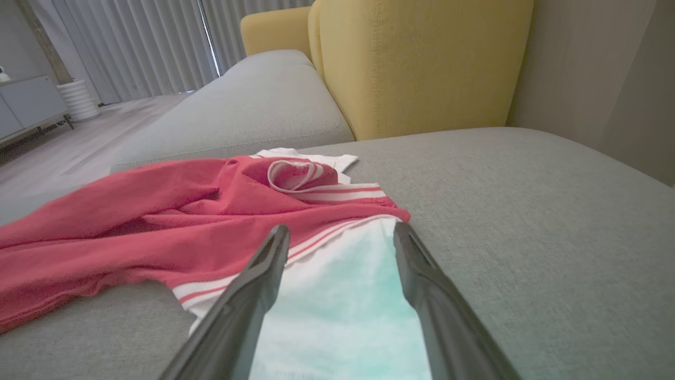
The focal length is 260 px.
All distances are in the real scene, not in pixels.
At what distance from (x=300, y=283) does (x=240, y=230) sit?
6.4 centimetres

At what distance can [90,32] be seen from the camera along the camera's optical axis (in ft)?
9.170

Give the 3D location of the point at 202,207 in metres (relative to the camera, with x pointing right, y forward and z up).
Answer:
(-0.116, 0.222, 0.003)

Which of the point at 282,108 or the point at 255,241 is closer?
the point at 255,241

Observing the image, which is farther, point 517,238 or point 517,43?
point 517,43

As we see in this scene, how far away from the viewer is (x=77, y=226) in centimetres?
20.4

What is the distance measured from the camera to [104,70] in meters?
3.023

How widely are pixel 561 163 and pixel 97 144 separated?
255.4cm

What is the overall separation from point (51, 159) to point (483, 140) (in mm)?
2564

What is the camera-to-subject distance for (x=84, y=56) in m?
2.909

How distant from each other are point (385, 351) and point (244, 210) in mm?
140

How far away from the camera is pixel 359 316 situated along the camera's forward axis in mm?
149

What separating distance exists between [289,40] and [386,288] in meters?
2.764

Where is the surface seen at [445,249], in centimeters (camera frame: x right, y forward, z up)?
(7.9, 18.9, -2.8)

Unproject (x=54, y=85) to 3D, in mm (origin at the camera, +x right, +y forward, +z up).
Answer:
(-2568, 2207, 1143)

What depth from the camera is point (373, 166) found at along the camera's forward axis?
0.304 meters

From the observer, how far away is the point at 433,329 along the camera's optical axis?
6.9 centimetres

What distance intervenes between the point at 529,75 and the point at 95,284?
680 mm

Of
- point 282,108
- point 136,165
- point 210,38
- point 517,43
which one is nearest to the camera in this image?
point 517,43

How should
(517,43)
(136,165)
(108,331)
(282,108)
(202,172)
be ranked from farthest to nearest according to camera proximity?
(282,108), (136,165), (517,43), (202,172), (108,331)

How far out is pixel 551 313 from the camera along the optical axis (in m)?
0.146

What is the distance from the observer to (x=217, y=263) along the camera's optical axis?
17.8 centimetres
